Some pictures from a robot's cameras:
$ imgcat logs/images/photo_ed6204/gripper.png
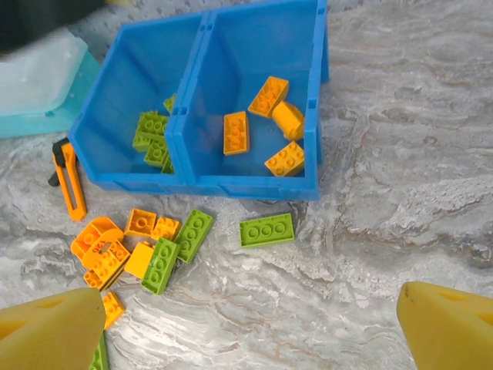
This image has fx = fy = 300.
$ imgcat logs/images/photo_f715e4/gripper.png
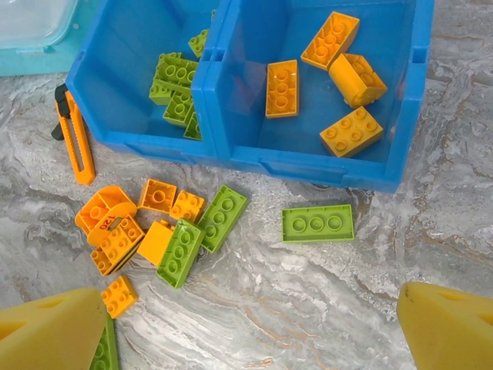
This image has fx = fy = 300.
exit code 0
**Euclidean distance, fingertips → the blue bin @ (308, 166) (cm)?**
17.0cm.

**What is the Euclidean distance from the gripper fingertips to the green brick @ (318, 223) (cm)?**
19.4cm.

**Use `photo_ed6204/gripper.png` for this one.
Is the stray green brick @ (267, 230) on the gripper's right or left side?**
Right.

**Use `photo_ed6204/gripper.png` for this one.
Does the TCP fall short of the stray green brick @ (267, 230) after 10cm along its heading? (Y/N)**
Y.

